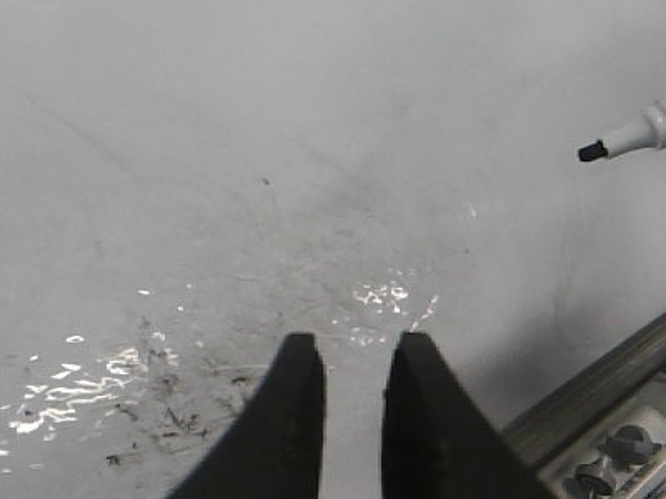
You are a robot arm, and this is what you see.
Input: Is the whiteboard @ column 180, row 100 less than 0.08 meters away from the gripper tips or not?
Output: No.
